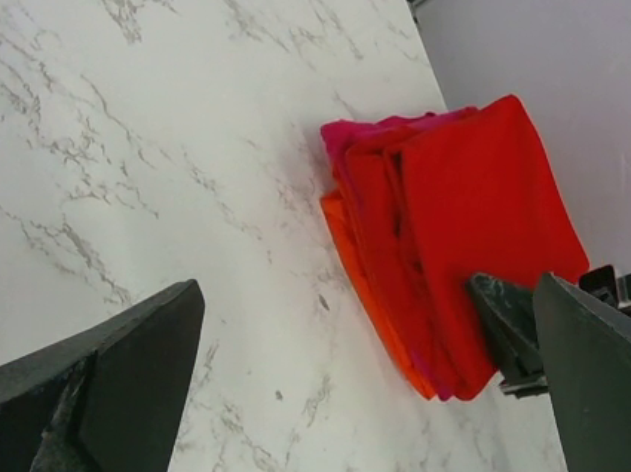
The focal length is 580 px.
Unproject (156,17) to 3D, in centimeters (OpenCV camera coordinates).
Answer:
(-11.1, -15.5, 41.8)

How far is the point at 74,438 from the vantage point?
0.090 metres

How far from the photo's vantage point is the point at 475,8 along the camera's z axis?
0.679 meters

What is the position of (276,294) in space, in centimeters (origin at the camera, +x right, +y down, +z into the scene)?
(-2.6, 4.1, 41.2)

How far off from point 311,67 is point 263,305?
0.226 metres

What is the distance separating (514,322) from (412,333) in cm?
7.7

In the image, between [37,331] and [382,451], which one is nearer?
[37,331]

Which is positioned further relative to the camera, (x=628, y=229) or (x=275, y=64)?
(x=628, y=229)

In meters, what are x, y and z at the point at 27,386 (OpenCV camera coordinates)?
(-0.040, 0.021, 0.085)

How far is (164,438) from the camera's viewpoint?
12.5 centimetres

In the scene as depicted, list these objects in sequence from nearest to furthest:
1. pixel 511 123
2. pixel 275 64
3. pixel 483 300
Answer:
1. pixel 483 300
2. pixel 275 64
3. pixel 511 123

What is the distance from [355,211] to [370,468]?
0.611 ft

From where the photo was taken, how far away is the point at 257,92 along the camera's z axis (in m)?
0.460

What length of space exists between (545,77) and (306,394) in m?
0.456

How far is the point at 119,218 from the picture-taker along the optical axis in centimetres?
35.4

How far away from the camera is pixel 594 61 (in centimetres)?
59.4

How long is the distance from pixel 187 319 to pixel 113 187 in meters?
0.240

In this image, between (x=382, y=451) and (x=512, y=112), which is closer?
(x=382, y=451)

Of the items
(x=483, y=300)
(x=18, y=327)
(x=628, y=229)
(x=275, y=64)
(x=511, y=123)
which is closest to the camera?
(x=18, y=327)

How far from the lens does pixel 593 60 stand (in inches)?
23.41

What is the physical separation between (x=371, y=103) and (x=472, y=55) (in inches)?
8.54

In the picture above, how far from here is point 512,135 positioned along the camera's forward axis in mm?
539

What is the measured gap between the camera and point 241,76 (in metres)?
0.453
